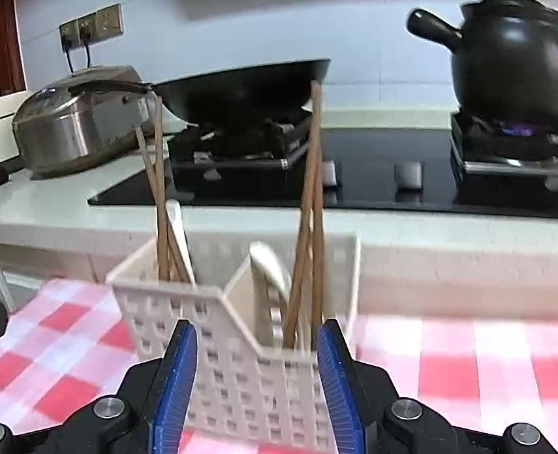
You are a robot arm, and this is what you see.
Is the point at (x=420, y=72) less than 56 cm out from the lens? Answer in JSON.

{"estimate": false}

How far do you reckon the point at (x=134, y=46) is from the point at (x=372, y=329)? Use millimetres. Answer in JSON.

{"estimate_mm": 978}

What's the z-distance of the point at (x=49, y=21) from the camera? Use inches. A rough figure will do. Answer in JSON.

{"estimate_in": 40}

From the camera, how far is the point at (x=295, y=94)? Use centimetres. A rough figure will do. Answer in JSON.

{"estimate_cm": 59}

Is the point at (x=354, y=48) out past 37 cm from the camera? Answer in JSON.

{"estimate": true}

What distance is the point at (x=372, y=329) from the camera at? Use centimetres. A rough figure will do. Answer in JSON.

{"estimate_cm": 39}

